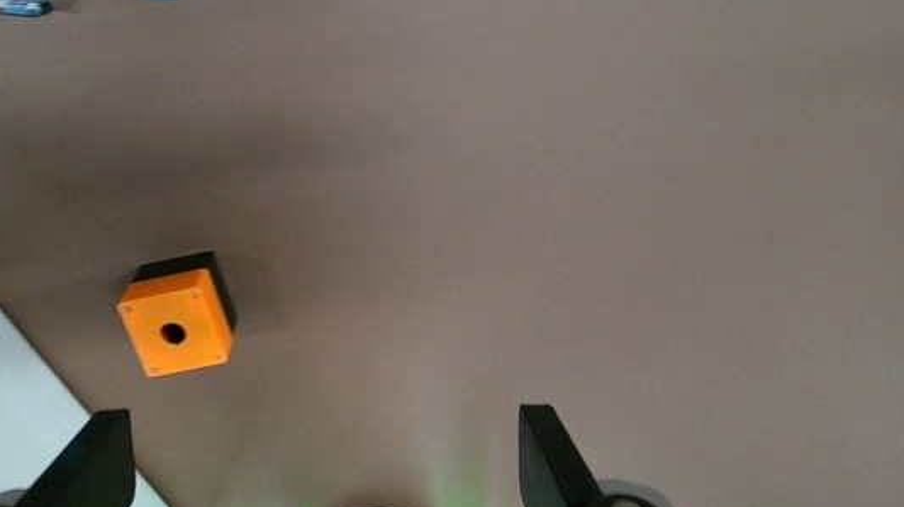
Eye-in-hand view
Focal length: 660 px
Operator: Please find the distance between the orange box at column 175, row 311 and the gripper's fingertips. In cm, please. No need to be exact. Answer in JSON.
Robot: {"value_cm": 41}
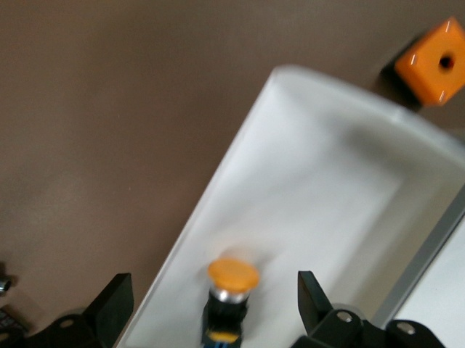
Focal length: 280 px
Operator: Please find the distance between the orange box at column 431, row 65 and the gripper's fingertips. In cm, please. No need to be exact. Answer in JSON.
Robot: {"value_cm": 39}
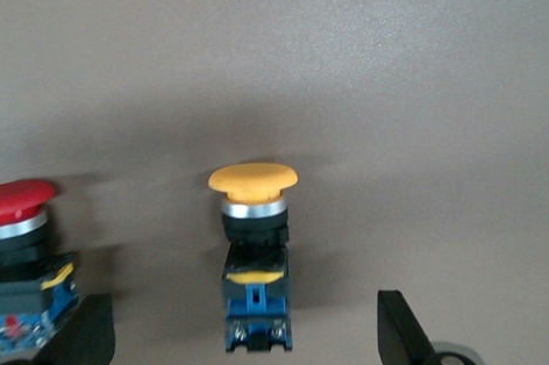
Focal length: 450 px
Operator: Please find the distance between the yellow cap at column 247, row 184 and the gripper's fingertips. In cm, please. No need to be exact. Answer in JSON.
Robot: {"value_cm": 5}
